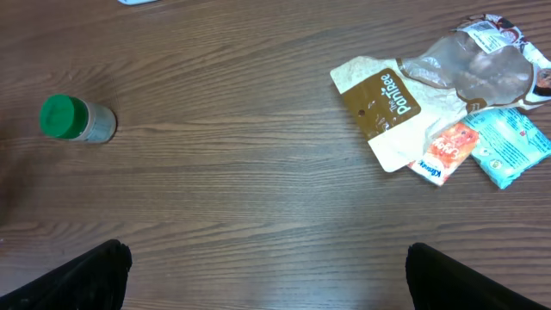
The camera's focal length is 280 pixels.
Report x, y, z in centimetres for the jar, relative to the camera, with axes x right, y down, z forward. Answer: [-28.9, -5.0, 41.0]
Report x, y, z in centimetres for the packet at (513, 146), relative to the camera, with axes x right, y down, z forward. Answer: [27.7, -0.8, 31.9]
